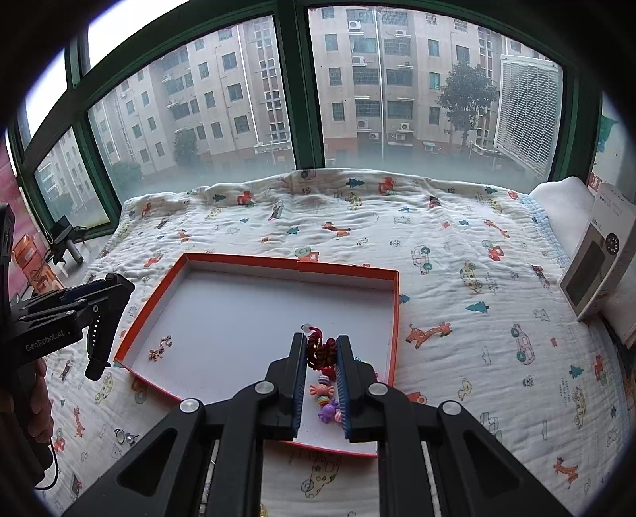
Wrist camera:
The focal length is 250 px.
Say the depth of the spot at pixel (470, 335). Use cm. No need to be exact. 22
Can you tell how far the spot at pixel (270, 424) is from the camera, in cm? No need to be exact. 6
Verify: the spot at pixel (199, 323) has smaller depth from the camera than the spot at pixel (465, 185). yes
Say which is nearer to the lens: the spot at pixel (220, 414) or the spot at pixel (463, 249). spot at pixel (220, 414)
